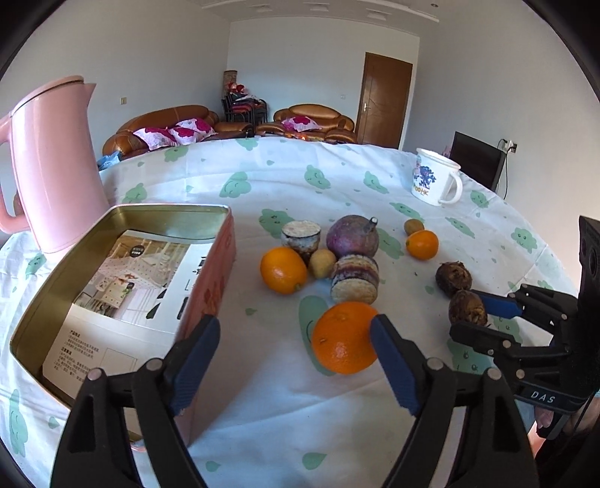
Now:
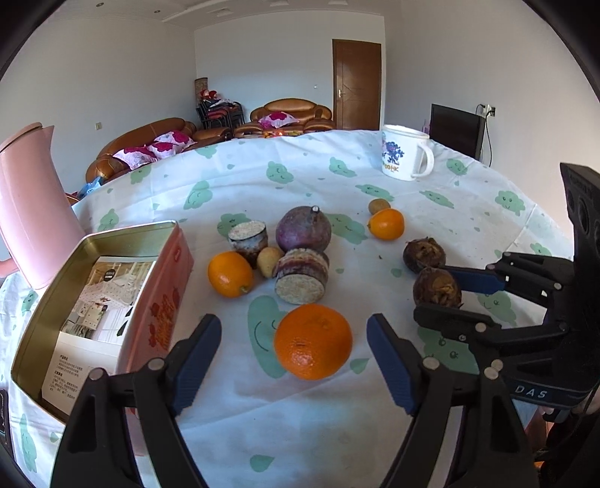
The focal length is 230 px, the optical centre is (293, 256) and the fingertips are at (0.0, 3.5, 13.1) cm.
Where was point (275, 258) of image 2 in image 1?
[330, 260]
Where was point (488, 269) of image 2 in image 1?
[509, 297]
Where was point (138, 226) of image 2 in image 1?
[179, 205]
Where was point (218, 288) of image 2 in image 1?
[270, 282]
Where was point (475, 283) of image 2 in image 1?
[498, 308]
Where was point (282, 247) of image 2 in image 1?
[334, 251]
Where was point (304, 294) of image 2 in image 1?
[356, 299]
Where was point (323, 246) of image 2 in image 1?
[371, 256]
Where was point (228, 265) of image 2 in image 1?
[287, 261]
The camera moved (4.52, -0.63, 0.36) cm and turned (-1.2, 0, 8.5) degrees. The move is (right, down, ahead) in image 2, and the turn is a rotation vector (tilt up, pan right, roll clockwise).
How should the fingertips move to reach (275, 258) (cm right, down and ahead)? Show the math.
In image 1: (330, 260)
Lens distortion: small
With the camera's turn undone = (330, 260) rotated by (1.2, 0, -8.5) degrees = (330, 250)
Shift in x = 330 - 275 = 55 px
Pixels from centre = 330 - 293 = 37 px
Depth = (focal length * move right - pixels from centre * move ahead) / shift = (230 * 4.52 - 37 * 0.36) / 55 = (1039.6 - 13.32) / 55 = 1026.28 / 55 = 18.7 cm
Right of the camera = (x - centre x) * depth / focal length = (275 - 293) * 18.7 / 230 = -1.5 cm
Down from the camera = (y - centre y) * depth / focal length = (258 - 256) * 18.7 / 230 = 0.2 cm
Offset = (right, down, depth) - fingertips = (-1.5, 0.2, 18.7) - (0.0, 3.5, 13.1) = (-1.5, -3.3, 5.6) cm
Between the fingers? no
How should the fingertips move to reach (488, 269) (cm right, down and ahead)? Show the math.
In image 1: (509, 297)
Lens distortion: too large to triangulate
Depth ≈ 12.3 cm
Right of the camera ≈ 14.3 cm
Down from the camera ≈ 0.9 cm
Offset = (right, down, depth) - fingertips = (14.3, 0.9, 12.3) - (0.0, 3.5, 13.1) = (14.3, -2.6, -0.8) cm
Between the fingers? no
